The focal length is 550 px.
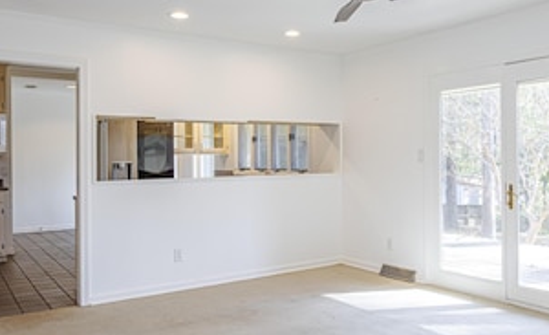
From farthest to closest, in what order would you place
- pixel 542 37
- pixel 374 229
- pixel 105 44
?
pixel 374 229, pixel 105 44, pixel 542 37

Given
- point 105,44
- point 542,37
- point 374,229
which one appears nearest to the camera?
point 542,37

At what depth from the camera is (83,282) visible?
16.3 feet

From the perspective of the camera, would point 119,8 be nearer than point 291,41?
Yes

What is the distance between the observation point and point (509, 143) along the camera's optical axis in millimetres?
4649

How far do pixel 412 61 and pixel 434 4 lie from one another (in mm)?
1233

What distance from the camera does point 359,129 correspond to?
637cm

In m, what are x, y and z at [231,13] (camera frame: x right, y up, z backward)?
(-0.35, 1.30, -4.83)

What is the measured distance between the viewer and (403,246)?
18.9ft

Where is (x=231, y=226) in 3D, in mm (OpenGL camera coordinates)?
(-437, -627, -5889)

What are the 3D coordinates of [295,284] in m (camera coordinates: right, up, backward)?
(0.23, -1.20, -5.60)

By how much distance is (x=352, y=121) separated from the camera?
21.2 feet

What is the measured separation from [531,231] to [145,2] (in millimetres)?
3661

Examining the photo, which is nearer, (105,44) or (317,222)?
(105,44)

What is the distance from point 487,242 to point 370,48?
8.36ft

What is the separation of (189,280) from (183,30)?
8.01 ft

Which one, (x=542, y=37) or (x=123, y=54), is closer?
(x=542, y=37)

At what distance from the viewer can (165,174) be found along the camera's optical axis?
5.53 metres

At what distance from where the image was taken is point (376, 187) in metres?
6.14

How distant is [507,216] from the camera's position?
4659 millimetres

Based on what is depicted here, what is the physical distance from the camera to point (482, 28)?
4.89m

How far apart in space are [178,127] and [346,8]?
311 cm

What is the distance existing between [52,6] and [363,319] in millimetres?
3505
